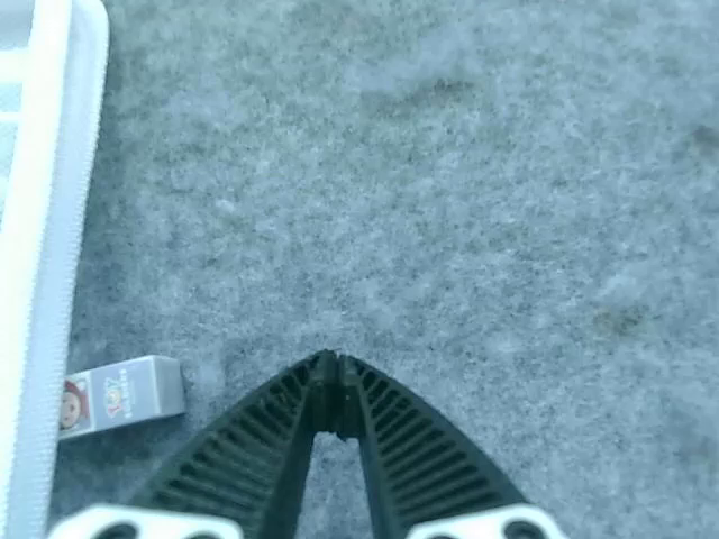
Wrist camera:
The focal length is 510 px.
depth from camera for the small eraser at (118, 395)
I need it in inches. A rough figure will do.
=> 5 in
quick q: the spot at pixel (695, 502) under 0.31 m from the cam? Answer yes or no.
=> yes
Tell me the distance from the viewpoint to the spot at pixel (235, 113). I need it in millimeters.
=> 160 mm
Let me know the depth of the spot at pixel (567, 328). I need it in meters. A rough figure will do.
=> 0.14 m
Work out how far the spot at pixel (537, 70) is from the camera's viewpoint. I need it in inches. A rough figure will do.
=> 6 in
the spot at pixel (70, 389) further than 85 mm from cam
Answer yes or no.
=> yes
